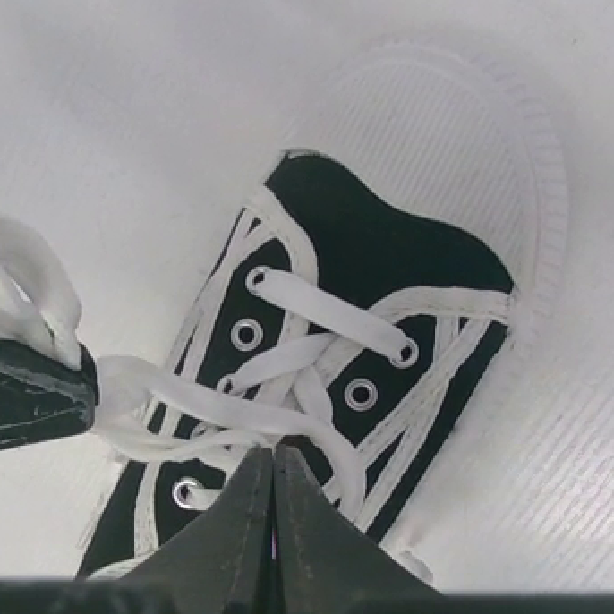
the sneaker side relative to gripper (left/right): right
the black tongue at x=375, y=247 lateral side relative to the gripper: right
fingers to the black tongue at x=375, y=247 forward along the gripper's pointing direction: 7 centimeters
forward TCP travel left to the sneaker: 5 centimeters
